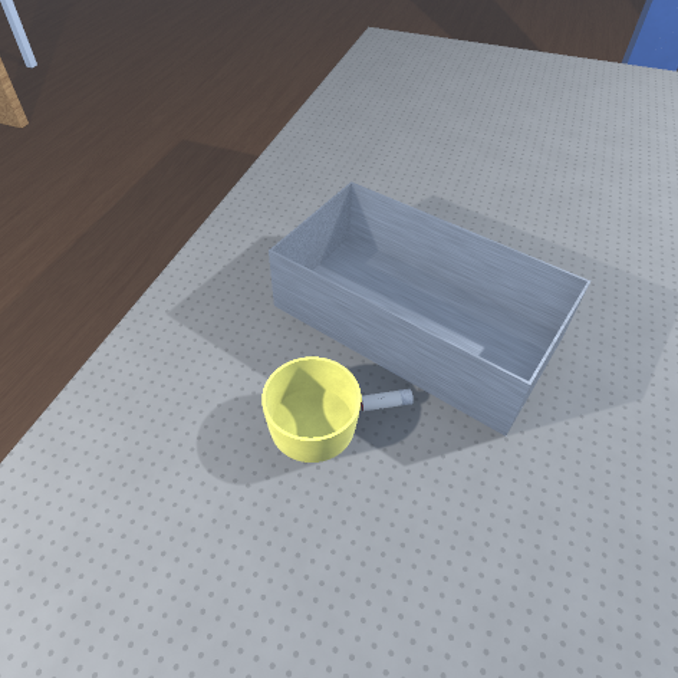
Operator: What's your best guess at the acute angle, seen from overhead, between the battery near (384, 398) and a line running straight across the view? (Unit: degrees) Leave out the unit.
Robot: 11
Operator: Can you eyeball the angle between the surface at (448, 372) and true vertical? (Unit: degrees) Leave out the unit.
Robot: 0
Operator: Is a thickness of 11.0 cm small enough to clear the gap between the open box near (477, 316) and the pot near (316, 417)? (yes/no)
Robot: no
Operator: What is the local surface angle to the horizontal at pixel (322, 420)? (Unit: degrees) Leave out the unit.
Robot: 0
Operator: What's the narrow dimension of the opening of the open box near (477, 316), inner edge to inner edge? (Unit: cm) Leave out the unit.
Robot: 20.6
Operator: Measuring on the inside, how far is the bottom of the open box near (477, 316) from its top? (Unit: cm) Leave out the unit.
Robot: 11.5
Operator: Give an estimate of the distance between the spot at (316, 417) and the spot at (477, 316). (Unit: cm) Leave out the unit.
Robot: 31.1
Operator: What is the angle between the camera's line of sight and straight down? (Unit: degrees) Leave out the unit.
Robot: 39
